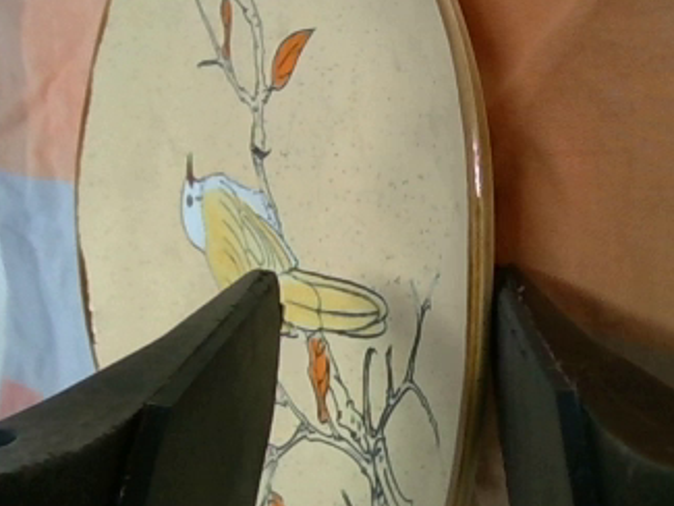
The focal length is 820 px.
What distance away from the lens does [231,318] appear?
0.117 metres

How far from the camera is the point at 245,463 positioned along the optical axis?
0.116 metres

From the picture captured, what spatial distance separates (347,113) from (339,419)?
0.067 metres

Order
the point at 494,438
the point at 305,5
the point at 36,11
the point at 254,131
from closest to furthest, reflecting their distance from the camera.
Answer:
the point at 494,438 → the point at 305,5 → the point at 254,131 → the point at 36,11

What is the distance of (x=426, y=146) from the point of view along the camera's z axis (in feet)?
0.496

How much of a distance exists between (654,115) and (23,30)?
0.947 feet

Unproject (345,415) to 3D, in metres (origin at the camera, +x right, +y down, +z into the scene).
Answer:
(0.002, 0.035, 0.182)

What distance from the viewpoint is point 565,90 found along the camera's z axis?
130 mm

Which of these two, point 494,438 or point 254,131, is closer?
point 494,438

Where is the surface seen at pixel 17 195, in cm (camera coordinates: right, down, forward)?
(-13.2, -2.4, 35.3)

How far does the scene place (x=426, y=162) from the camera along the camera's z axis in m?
0.152

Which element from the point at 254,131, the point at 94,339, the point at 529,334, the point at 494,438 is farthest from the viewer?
the point at 94,339

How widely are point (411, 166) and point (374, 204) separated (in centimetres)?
1.4

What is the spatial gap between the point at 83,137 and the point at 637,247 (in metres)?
0.211

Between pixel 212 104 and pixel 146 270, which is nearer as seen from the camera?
pixel 212 104

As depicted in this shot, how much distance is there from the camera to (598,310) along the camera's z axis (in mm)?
132

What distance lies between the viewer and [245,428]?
11.6cm

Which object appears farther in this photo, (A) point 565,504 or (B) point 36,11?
(B) point 36,11

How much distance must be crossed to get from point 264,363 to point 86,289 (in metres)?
0.180

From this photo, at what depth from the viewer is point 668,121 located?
11.7cm

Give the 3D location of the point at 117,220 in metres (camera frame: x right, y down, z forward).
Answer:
(-0.070, -0.011, 0.272)

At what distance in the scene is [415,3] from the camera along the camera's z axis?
14.7cm
